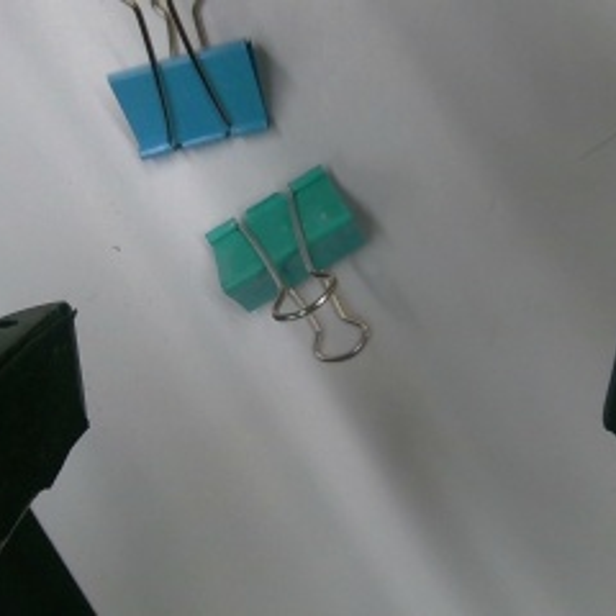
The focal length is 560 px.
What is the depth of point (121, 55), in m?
0.18
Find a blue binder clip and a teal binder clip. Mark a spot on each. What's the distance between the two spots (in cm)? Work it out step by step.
Blue binder clip: pixel (191, 96), depth ≈ 16.4 cm
Teal binder clip: pixel (275, 250), depth ≈ 16.3 cm
Offset across the image ≈ 5.2 cm
Depth offset = 16.4 - 16.3 = 0.1 cm
Total distance = √(offset across the image² + depth offset²) = √(5.2² + 0.1²) = 5.2 cm
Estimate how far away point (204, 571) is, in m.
0.18
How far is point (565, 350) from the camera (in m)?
0.17
